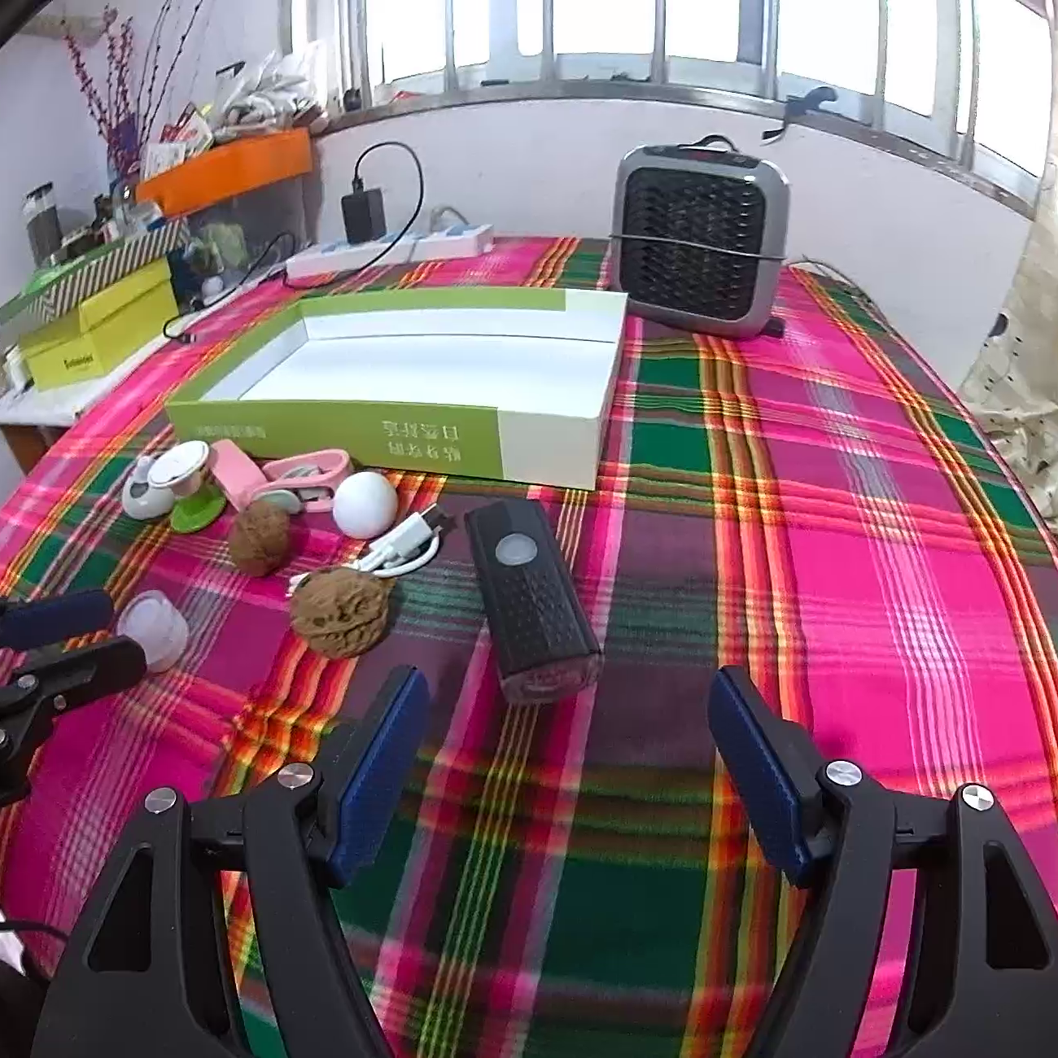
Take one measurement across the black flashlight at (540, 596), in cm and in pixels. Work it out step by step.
Real span ≈ 2.6 cm
Edges: (484, 609), (574, 589)
Span in pixels = √((574 - 484)² + (609 - 589)²) = 92 px
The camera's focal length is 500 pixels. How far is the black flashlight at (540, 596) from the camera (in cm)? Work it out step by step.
Depth = focal length · real span / span in pixels = 500 · 2.6 / 92 = 14.1 cm
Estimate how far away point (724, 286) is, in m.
0.28
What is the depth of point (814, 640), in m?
0.15
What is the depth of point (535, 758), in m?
0.13
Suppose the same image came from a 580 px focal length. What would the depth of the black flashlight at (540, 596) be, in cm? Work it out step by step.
Depth = focal length · real span / span in pixels = 580 · 2.6 / 92 = 16.4 cm
